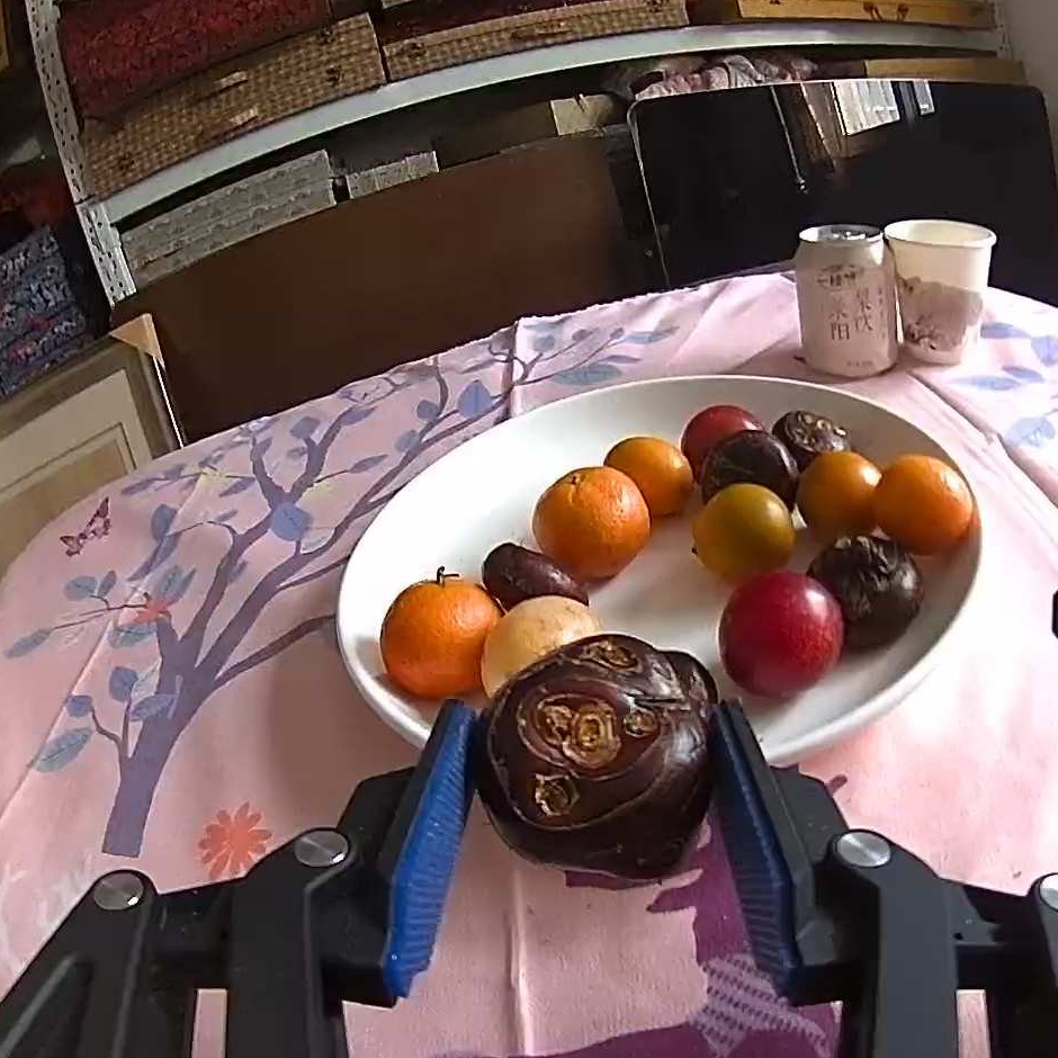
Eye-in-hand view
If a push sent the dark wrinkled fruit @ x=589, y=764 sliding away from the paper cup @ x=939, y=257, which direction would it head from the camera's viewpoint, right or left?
left
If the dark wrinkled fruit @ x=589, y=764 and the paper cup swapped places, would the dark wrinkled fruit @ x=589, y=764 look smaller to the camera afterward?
yes
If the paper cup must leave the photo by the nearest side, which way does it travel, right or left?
right
